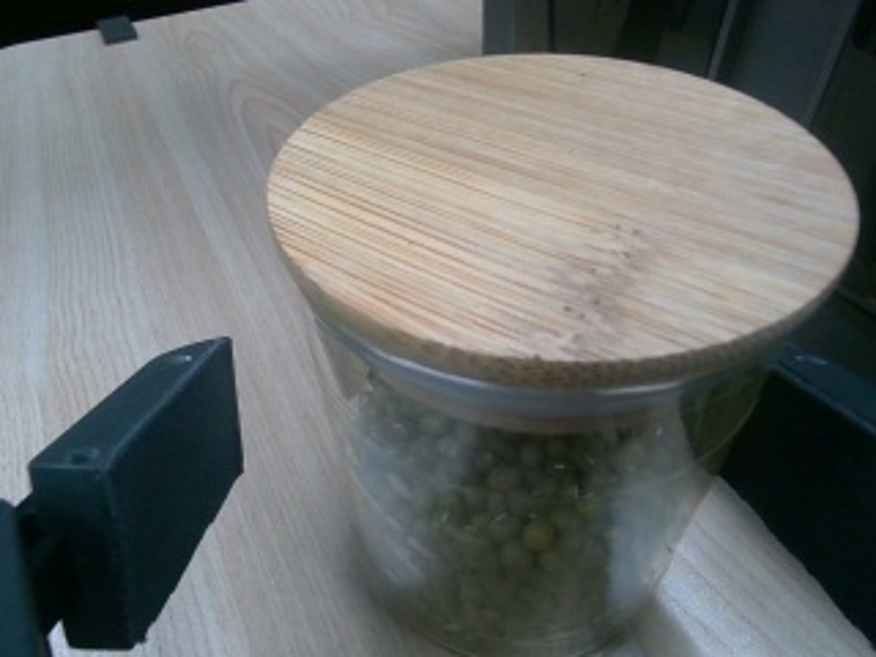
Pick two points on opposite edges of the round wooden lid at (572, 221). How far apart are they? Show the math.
Physical size ≈ 8.9 cm
Endpoints: (272, 221), (855, 221)
Size in the image = 855 - 272 = 583 px
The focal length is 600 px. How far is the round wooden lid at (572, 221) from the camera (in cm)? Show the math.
Depth = focal length · physical size / size in the image = 600 · 8.9 / 583 = 9.2 cm
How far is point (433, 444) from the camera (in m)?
0.092
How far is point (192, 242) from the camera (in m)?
0.268
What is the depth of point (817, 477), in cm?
7.9
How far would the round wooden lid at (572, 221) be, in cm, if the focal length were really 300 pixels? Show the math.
Depth = focal length · physical size / size in the image = 300 · 8.9 / 583 = 4.6 cm
